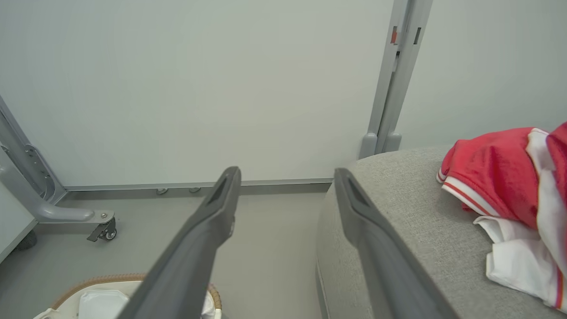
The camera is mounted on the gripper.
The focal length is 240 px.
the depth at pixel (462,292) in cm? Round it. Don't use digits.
Twenty centimetres.
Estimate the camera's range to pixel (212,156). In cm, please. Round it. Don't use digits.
Sixty-seven centimetres.
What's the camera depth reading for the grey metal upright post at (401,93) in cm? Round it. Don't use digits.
Fifty-nine centimetres.
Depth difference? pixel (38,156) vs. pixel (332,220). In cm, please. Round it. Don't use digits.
Twenty-seven centimetres.
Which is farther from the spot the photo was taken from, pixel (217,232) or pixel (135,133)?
Pixel (135,133).
